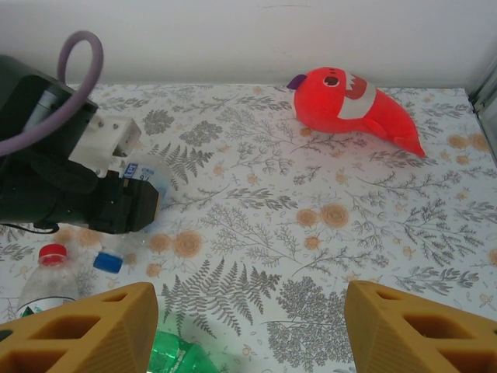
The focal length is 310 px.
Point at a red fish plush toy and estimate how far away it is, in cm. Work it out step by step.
Pixel: (335, 101)
Edge pixels: (294, 91), (413, 121)
Span in pixels = √((413 − 294)² + (121 − 91)²) = 123 px
True span ≈ 19.0 cm
Distance from the camera = focal length × true span / span in pixels = 310 × 19.0 / 123 = 47.9 cm
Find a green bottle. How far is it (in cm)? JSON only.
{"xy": [175, 355], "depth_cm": 31.3}
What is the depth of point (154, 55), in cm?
61.7
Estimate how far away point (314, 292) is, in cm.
39.2
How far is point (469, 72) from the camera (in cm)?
60.2
